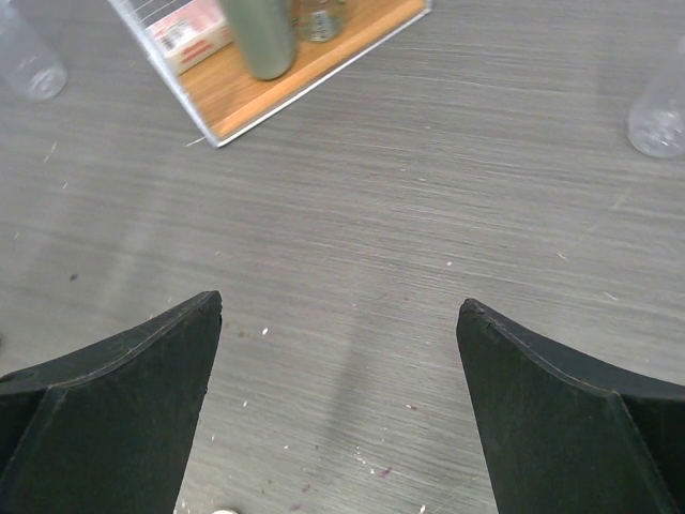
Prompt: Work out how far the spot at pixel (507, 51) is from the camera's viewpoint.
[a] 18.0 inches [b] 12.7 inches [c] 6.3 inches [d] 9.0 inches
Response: a

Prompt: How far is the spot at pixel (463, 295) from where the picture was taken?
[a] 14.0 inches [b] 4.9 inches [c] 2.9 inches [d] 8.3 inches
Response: a

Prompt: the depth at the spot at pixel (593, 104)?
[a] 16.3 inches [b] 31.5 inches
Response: a

